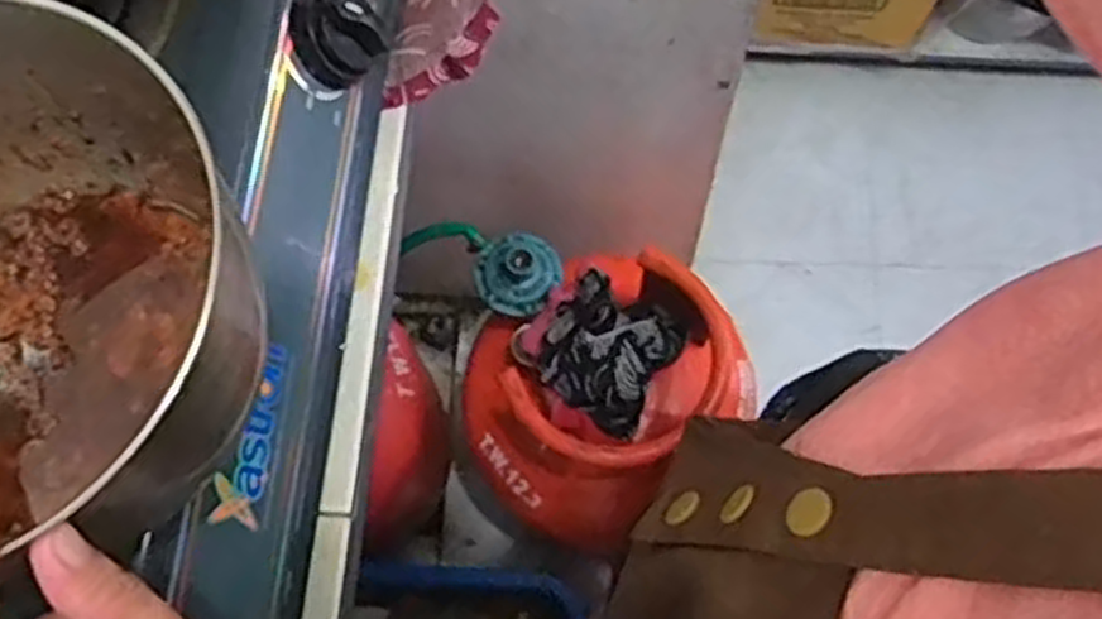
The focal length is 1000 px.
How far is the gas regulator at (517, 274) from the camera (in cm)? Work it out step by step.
Endpoints: (473, 274), (563, 274)
True size ≈ 8.6 cm
Size in the image = 563 − 473 = 90 px
Distance from the camera = focal length × true size / size in the image = 1000 × 8.6 / 90 = 95.6 cm
